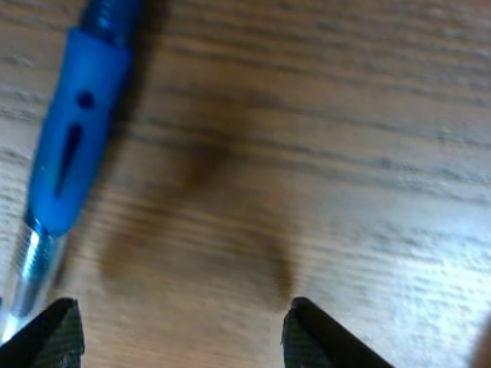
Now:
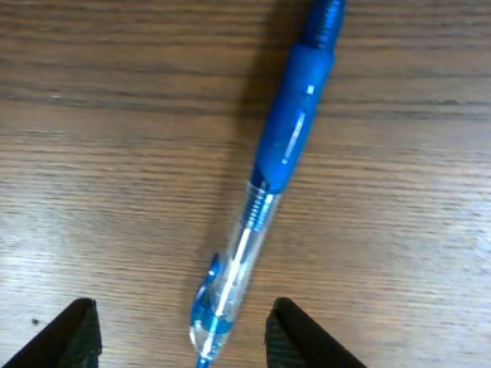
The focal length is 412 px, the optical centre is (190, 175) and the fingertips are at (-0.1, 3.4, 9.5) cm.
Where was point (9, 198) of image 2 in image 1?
out of view
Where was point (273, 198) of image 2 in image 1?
[53, 241]
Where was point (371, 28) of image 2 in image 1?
[198, 25]
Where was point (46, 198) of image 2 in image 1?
out of view
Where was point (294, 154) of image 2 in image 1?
[79, 188]
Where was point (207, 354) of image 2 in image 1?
out of view
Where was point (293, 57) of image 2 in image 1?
[70, 47]
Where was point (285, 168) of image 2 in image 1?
[68, 205]
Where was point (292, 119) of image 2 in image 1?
[67, 138]
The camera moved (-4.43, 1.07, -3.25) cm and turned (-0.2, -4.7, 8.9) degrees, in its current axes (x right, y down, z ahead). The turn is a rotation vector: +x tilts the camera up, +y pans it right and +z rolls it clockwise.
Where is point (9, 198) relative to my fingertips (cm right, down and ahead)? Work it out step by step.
Match in image 1: out of view, so can't triangulate
Depth: about 14.3 cm
Right of the camera = (x - centre x) * depth / focal length = (9 - 190) * 14.3 / 412 = -6.3 cm
Down from the camera = (y - centre y) * depth / focal length = (198 - 175) * 14.3 / 412 = 0.8 cm
Offset = (right, down, depth) - fingertips = (-6.3, 0.8, 14.3) - (-0.1, 3.4, 9.5) = (-6.2, -2.6, 4.8) cm
Would the fingertips close on that exact spot? no
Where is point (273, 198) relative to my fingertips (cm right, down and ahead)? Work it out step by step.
Match in image 1: (53, 241)
Lens distortion: small
Corrected for the turn = (53, 241) rotated by (0.2, 4.7, -8.9) degrees = (101, 255)
Shift in x = 101 - 273 = -172 px
Pixels from centre = 101 - 190 = -89 px
Depth = (focal length * move right - pixels from centre * move ahead) / shift = (412 * (-4.43) - (-89) * (-3.25)) / (-172) = (-1825.16 - 289.25) / (-172) = -2114.41 / (-172) = 12.3 cm
Right of the camera = (x - centre x) * depth / focal length = (273 - 190) * 12.3 / 412 = 2.5 cm
Down from the camera = (y - centre y) * depth / focal length = (198 - 175) * 12.3 / 412 = 0.7 cm
Offset = (right, down, depth) - fingertips = (2.5, 0.7, 12.3) - (-0.1, 3.4, 9.5) = (2.6, -2.7, 2.8) cm
Would the fingertips close on that exact spot? no
